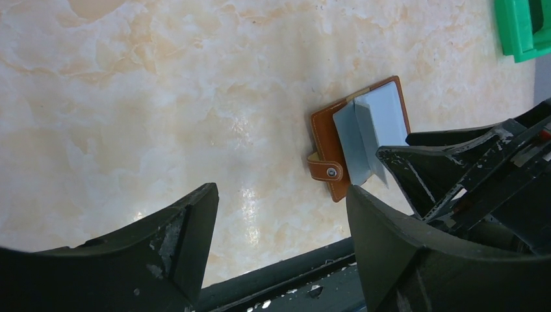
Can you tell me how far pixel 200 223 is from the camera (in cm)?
11.9

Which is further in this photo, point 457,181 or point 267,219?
point 267,219

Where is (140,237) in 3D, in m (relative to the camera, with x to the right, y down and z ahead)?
(-0.039, 0.022, 0.077)

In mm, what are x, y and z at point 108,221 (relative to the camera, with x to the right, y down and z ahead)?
(-131, 50, 213)

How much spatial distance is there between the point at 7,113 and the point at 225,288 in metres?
0.219

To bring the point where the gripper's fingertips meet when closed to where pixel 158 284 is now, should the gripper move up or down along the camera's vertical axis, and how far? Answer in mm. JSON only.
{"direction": "down", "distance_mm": 17}

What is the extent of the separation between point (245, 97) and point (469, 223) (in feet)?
0.695

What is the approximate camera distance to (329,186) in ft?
1.025

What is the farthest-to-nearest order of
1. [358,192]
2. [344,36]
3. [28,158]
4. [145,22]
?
[344,36]
[145,22]
[28,158]
[358,192]

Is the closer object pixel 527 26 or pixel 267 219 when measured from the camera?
pixel 267 219

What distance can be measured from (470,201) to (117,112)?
10.82 inches

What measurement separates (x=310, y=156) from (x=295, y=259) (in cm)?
11.5

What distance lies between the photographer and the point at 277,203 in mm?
289

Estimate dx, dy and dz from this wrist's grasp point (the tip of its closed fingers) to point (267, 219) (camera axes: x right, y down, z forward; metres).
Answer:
(-0.013, 0.045, 0.135)

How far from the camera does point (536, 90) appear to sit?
0.592 metres

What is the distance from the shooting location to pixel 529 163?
0.556 ft

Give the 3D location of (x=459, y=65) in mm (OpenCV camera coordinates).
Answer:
(284, -142, 439)

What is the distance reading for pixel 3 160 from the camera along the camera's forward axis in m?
0.181

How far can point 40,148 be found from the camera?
0.190m

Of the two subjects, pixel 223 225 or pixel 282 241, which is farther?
pixel 282 241

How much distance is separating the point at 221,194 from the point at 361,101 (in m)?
0.189

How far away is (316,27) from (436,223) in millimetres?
222

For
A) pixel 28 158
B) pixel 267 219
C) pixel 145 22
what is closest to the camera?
pixel 28 158

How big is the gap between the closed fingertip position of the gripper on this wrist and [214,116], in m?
0.128

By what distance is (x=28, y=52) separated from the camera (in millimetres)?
183

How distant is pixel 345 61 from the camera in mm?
320

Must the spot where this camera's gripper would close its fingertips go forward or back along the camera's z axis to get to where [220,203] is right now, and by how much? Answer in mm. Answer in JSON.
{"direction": "forward", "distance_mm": 109}
